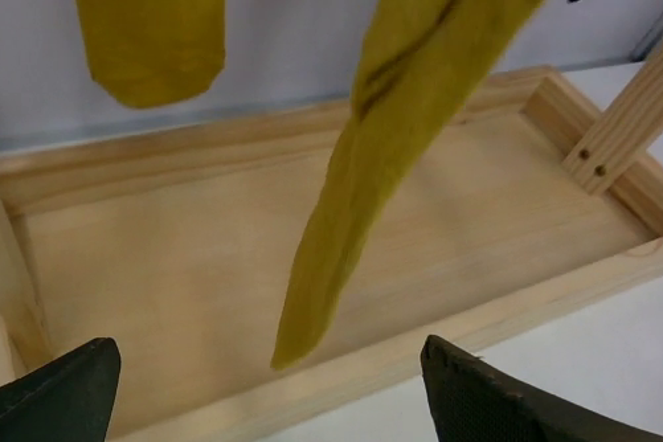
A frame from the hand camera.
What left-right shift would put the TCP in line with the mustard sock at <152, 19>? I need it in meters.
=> 0.061 meters to the left
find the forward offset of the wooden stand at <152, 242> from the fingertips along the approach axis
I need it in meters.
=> 0.196 meters
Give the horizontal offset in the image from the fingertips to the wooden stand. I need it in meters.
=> 0.085 meters to the left
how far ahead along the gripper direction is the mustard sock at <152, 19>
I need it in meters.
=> 0.205 meters
